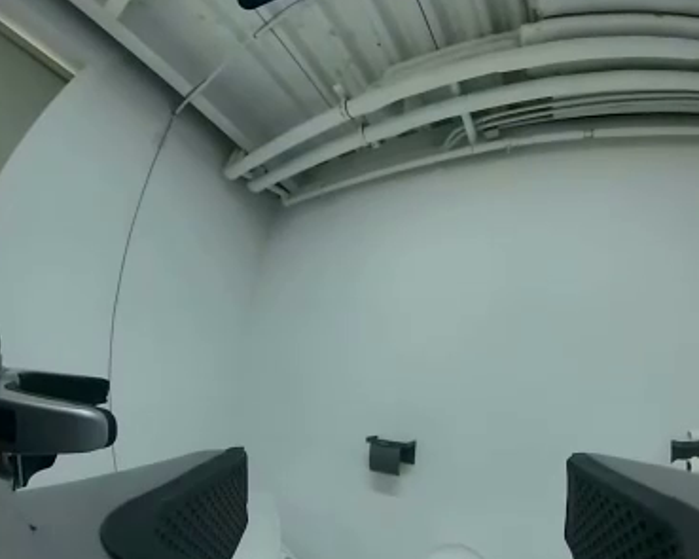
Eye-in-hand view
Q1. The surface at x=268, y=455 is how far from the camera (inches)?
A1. 53.2 inches.

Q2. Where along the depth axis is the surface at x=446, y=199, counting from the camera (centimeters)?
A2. 139.2 centimeters.

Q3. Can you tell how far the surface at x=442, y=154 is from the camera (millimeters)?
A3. 1410 millimeters.

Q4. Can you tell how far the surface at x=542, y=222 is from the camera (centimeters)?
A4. 105.8 centimeters.

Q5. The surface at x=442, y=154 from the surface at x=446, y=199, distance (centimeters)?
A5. 25.5 centimeters.

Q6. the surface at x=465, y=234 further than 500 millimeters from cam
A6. Yes.

